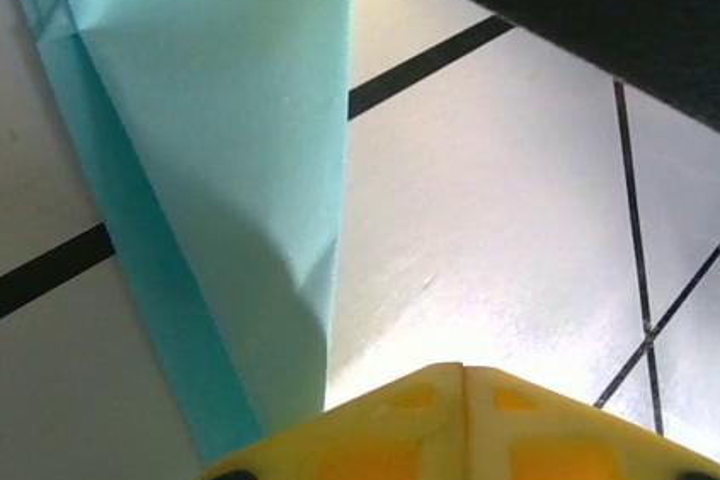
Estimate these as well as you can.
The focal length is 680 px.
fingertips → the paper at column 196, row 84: 55 mm
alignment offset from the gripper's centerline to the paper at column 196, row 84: 31 mm left; 45 mm up
